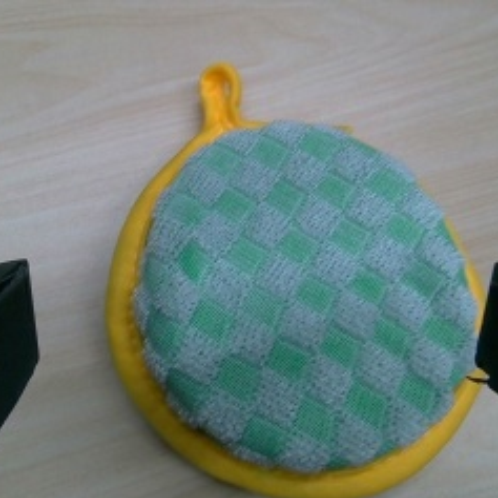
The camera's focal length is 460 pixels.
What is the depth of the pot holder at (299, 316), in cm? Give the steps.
Actual size ~ 12.0 cm
Opposite edges: (126, 219), (470, 405)
Apparent size = sqrt((470 - 126)**2 + (405 - 219)**2) = 391 px
Distance from the camera = focal length * actual size / apparent size = 460 * 12.0 / 391 = 14.1 cm
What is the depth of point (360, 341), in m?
0.131
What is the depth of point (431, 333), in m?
0.132
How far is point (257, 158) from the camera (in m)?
0.149
